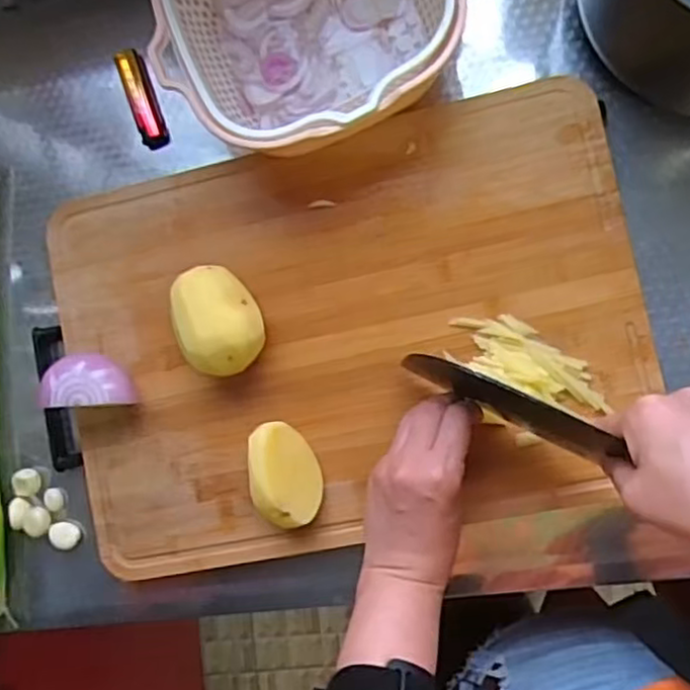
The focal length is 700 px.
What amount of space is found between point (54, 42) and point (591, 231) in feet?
2.553

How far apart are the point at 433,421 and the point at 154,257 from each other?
26.5 centimetres

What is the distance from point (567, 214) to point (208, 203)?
0.277 m

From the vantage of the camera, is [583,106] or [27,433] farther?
[27,433]

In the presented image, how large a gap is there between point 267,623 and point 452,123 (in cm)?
107.7

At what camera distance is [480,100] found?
54.3 centimetres

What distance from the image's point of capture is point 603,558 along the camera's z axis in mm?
614

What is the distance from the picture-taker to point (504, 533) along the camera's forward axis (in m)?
0.821

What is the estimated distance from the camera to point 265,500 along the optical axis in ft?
1.640

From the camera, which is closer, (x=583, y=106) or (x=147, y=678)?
(x=583, y=106)

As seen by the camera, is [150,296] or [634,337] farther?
[150,296]

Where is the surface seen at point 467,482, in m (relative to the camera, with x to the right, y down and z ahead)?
(0.092, 0.102, 0.526)

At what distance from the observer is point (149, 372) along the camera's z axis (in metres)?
0.566

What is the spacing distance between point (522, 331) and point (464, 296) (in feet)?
0.162

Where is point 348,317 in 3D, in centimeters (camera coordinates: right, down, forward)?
(0.3, -2.1, 54.4)

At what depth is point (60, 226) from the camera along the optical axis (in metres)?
0.577

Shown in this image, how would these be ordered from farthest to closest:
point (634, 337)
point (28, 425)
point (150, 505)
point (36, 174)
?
point (36, 174) > point (28, 425) > point (150, 505) > point (634, 337)

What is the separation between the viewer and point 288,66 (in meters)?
0.549

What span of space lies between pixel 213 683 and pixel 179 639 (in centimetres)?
27.5

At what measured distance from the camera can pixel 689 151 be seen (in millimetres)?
521

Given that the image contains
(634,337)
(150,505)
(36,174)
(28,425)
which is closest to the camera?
(634,337)

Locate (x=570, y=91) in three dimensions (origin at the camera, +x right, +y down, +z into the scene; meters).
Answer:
(0.168, -0.189, 0.526)

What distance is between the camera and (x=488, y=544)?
0.857 metres
